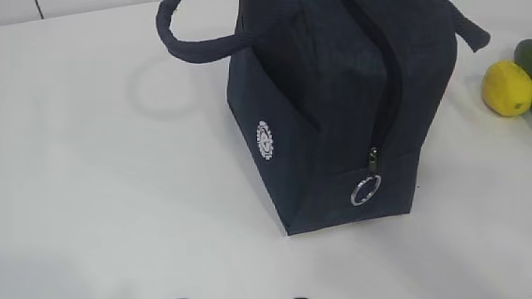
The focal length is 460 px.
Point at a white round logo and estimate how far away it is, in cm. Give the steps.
Position in the image: (264, 133)
Edge pixels: (262, 121), (267, 159)
Span in pixels = sqrt((267 - 262)**2 + (159 - 121)**2) = 38 px
Actual span ~ 3.4 cm
Distance from the camera = focal length * actual span / span in pixels = 460 * 3.4 / 38 = 41.2 cm
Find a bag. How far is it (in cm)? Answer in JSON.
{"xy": [337, 84], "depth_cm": 29.9}
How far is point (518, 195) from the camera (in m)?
0.44
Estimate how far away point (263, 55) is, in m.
0.37
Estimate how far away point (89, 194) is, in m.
0.46
